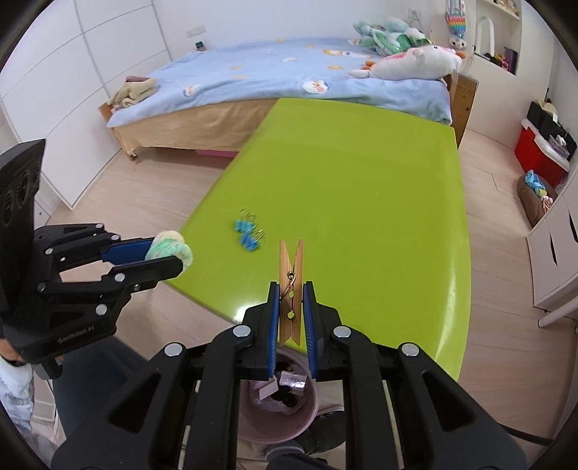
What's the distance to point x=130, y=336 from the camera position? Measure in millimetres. 619 millimetres
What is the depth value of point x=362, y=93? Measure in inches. 19.3 inches
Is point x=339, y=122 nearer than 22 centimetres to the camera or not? No
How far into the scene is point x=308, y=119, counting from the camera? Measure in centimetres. 47.6 centimetres
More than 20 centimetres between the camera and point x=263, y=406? Yes
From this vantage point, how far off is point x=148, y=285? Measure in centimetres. 12.2 centimetres
